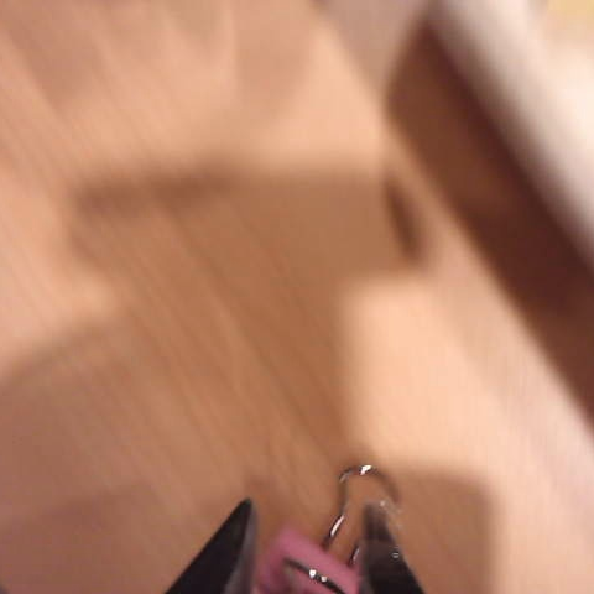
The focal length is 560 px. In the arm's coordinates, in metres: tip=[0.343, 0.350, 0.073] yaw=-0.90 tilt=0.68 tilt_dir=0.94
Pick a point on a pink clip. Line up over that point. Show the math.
Pink clip: pixel (293, 574)
Going straight down, the gripper lands at: (344, 478)
Gap right in the image ≈ -0.012 m
Gap up in the image ≈ -0.021 m
Image right, in the arm's axes = (cos(yaw), sin(yaw)) = (cos(-0.90), sin(-0.90)) = (0.622, -0.783)
Image up, in the arm's axes = (-sin(yaw), cos(yaw)) = (0.783, 0.622)
Move = gap right × image right + gap up × image up = -0.012 × (0.622, -0.783) + (-0.021) × (0.783, 0.622) = (-0.024, -0.004) m
Target = tip + move = (0.343, 0.350) + (-0.024, -0.004) = (0.319, 0.346) m
Distance to move = √((-0.024)² + (-0.004)²) = 0.024 m
Lined up to begin with (within 0.02 m)? 0.024 ≥ 0.02, so no
